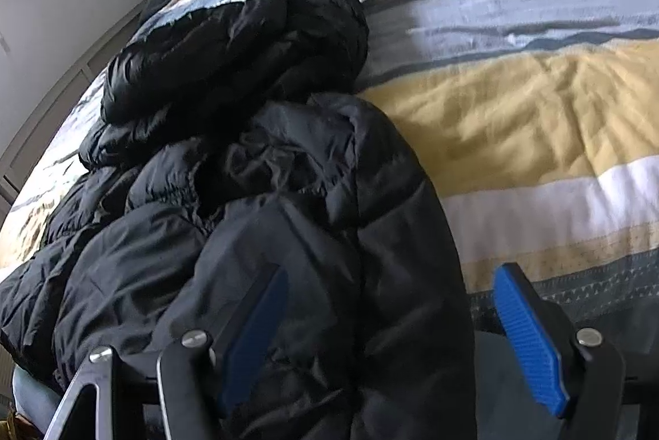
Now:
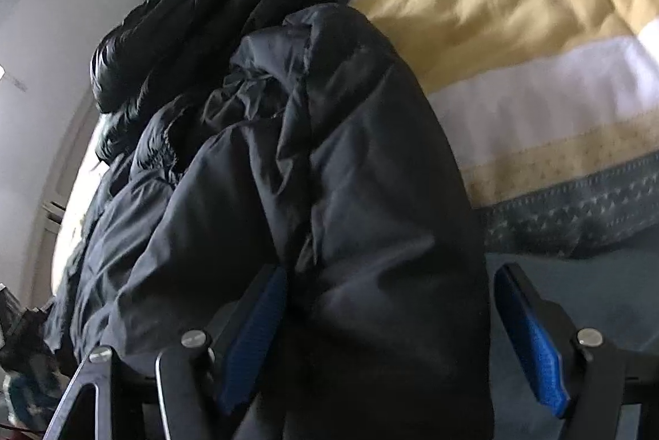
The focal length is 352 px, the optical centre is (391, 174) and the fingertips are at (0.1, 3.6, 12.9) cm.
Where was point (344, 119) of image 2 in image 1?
[389, 210]
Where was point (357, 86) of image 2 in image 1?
[398, 187]
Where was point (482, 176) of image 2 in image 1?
[467, 271]
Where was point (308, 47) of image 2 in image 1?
[354, 143]
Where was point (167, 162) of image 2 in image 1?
[187, 202]
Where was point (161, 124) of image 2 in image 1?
[184, 163]
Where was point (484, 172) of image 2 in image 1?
[468, 268]
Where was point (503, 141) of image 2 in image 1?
[485, 247]
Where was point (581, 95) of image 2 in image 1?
[547, 221]
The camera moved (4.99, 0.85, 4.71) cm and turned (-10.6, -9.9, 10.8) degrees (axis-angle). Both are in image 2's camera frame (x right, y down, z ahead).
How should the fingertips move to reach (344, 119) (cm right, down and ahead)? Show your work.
Same point in image 1: (389, 210)
Lens distortion: small
With the camera's turn undone = (389, 210) rotated by (10.6, 9.9, -10.8) degrees = (451, 139)
Parallax in x = 451 - 344 = 107 px
Pixels from centre = 451 - 391 = 60 px
Depth = (focal length · move right - pixels from centre · move ahead) / parallax = (352 · 4.99 - 60 · 4.71) / 107 = (1756.48 - 282.6) / 107 = 1473.88 / 107 = 13.8 cm
Right of the camera = (x - centre x) · depth / focal length = (344 - 391) · 13.8 / 352 = -1.8 cm
Down from the camera = (y - centre y) · depth / focal length = (119 - 174) · 13.8 / 352 = -2.2 cm
Offset = (right, down, depth) - fingertips = (-1.8, -2.2, 13.8) - (0.1, 3.6, 12.9) = (-1.9, -5.8, 0.9) cm
Between the fingers? no
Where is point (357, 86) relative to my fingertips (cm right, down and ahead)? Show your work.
Same point in image 1: (398, 187)
Lens distortion: small
With the camera's turn undone = (398, 187) rotated by (10.6, 9.9, -10.8) degrees = (456, 114)
Parallax in x = 456 - 357 = 99 px
Pixels from centre = 456 - 391 = 65 px
Depth = (focal length · move right - pixels from centre · move ahead) / parallax = (352 · 4.99 - 65 · 4.71) / 99 = (1756.48 - 306.15) / 99 = 1450.33 / 99 = 14.6 cm
Right of the camera ≈ -1.4 cm
Down from the camera ≈ -3.8 cm
Offset = (right, down, depth) - fingertips = (-1.4, -3.8, 14.6) - (0.1, 3.6, 12.9) = (-1.5, -7.4, 1.7) cm
Between the fingers? no
